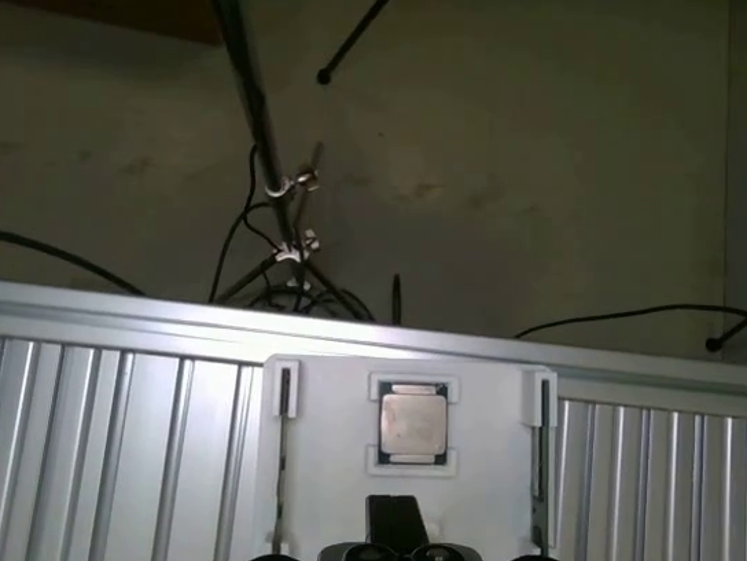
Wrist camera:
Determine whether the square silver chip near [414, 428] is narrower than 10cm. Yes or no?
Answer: Yes.
